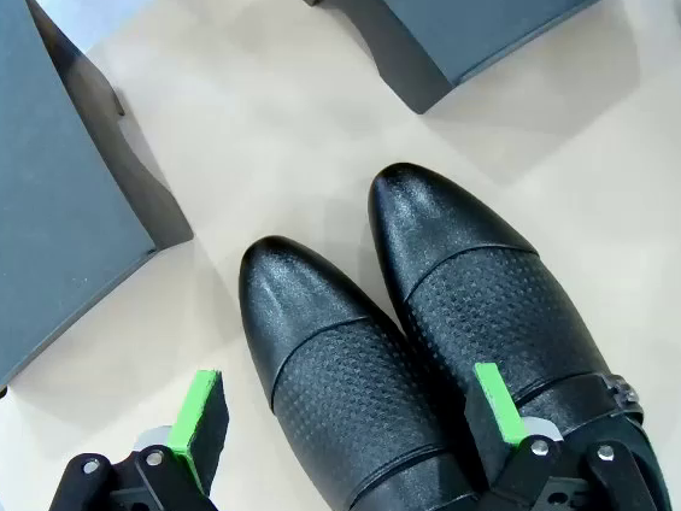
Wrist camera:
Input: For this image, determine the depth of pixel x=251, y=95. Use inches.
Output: approximately 11.1 inches
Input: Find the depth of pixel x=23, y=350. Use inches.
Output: approximately 8.2 inches
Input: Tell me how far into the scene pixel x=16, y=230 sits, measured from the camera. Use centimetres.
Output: approximately 20.3 centimetres
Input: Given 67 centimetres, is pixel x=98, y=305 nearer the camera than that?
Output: yes
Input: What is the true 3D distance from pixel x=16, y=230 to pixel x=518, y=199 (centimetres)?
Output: approximately 30.0 centimetres
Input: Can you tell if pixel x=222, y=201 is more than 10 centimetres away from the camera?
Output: yes
